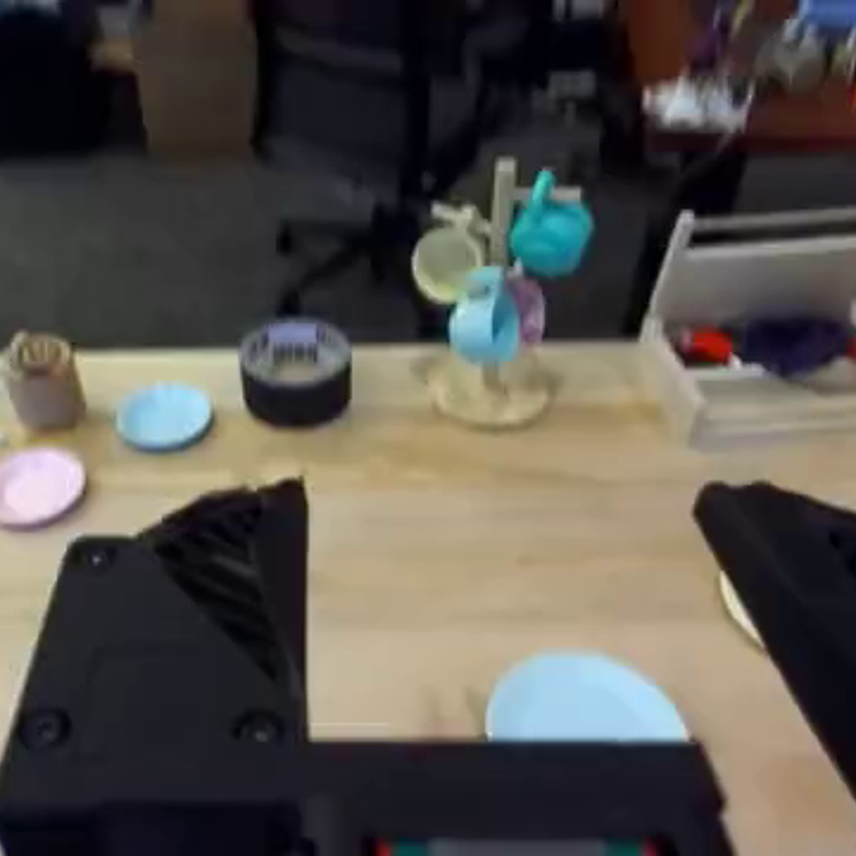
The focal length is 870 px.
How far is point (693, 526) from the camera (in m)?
0.62
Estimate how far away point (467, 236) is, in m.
0.65
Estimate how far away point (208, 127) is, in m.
3.18
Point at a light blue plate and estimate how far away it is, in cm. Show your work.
Pixel: (162, 419)
Edge pixels: (117, 417), (210, 417)
Apparent span = 210 − 117 = 93 px
Physical span ≈ 7.8 cm
Distance = focal length × physical span / apparent span = 870 × 7.8 / 93 = 73.0 cm
